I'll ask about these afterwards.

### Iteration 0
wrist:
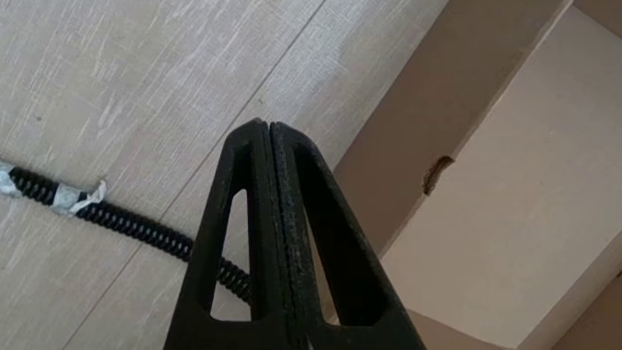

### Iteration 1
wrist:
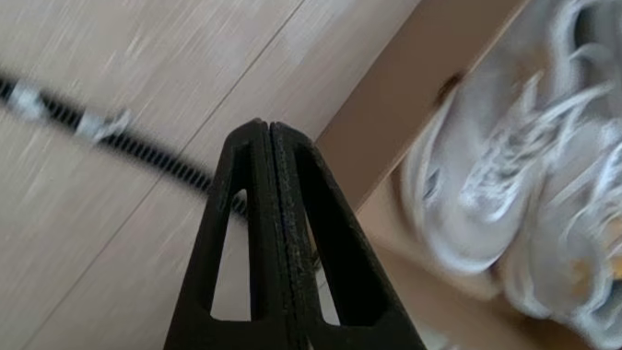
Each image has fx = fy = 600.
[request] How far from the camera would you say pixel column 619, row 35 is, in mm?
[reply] about 444 mm
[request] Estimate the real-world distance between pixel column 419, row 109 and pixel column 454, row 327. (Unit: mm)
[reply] about 195 mm
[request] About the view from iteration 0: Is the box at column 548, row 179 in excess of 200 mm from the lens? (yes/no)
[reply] yes
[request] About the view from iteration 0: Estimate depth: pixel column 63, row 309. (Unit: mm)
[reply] about 520 mm
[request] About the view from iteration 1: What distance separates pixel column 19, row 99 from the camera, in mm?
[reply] about 456 mm
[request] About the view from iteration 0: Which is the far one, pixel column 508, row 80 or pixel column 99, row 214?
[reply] pixel column 99, row 214
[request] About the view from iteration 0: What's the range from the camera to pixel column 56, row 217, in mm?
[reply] about 479 mm
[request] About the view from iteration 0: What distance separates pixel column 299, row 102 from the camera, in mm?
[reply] about 488 mm
